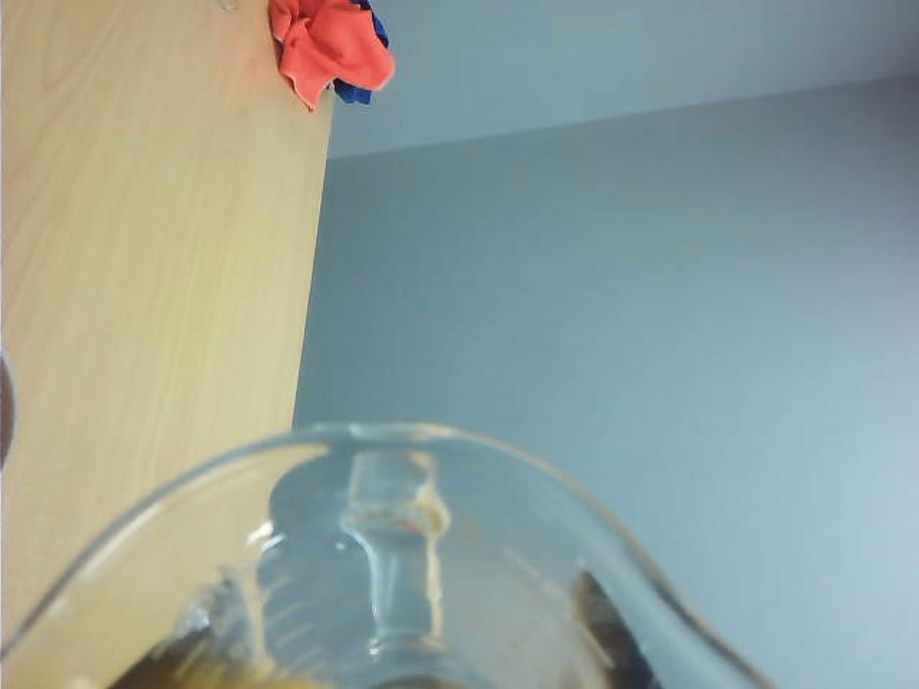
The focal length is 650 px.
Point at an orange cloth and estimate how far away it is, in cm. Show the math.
Location: (326, 36)
Edges: (282, 56), (377, 38)
Apparent size = sqrt((377 - 282)^2 + (56 - 38)^2) = 97 px
Actual size ≈ 11.6 cm
Depth = focal length * actual size / apparent size = 650 * 11.6 / 97 = 77.7 cm
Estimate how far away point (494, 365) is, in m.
1.919
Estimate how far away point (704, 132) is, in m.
2.192
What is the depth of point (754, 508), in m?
1.567
